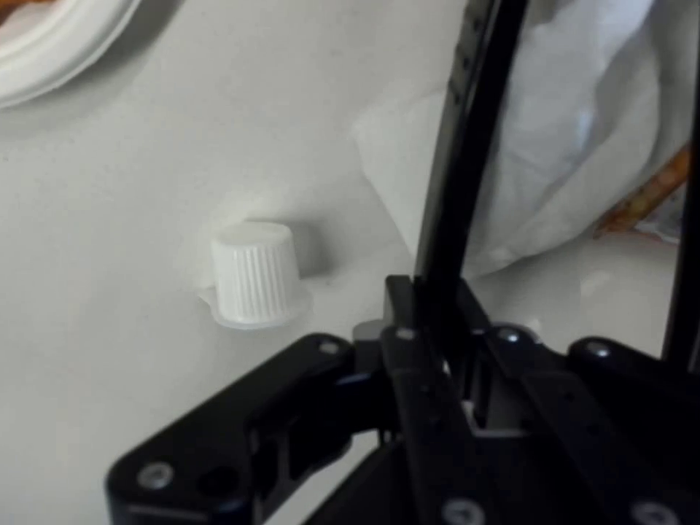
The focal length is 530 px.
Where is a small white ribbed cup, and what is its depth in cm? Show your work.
Position in the image: (264, 297)
Edges: (259, 222), (262, 327)
Span in the image = sqrt((262 - 259)^2 + (327 - 222)^2) = 105 px
Real span: about 3.7 cm
Distance from the camera = focal length * real span / span in the image = 530 * 3.7 / 105 = 18.7 cm
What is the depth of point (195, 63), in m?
0.16
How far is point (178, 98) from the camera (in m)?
0.17
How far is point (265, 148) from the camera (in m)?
0.18
